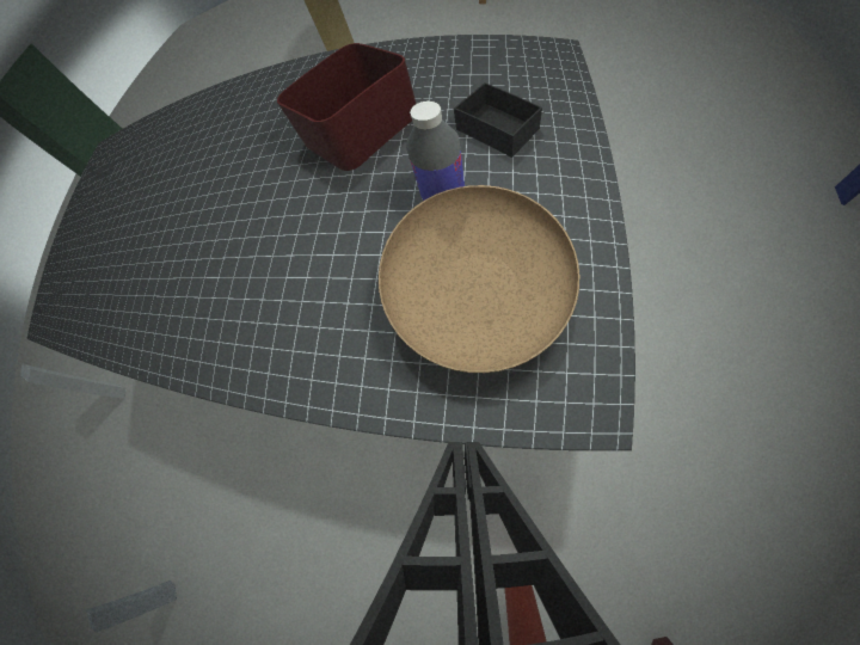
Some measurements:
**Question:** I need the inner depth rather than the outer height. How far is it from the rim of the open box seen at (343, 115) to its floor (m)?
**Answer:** 0.11 m

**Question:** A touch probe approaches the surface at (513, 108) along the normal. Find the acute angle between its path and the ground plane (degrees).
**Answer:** 1 degree

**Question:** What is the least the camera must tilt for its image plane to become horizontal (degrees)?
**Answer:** 17 degrees

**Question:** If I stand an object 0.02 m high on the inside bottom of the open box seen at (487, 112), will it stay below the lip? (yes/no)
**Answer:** yes

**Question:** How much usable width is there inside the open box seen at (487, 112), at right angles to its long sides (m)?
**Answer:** 0.07 m

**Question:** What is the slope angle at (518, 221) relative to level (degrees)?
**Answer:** 43 degrees

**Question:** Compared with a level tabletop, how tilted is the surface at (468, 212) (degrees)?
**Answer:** 44 degrees

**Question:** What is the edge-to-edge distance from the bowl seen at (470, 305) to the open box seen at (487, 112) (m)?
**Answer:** 0.10 m

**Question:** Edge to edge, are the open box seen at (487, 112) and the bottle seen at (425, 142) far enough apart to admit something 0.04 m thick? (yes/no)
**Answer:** yes

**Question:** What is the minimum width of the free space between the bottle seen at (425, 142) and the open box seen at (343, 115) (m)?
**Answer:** 0.11 m

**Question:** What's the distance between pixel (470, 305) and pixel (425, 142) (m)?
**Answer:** 0.19 m

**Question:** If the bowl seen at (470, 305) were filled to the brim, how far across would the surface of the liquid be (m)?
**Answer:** 0.21 m

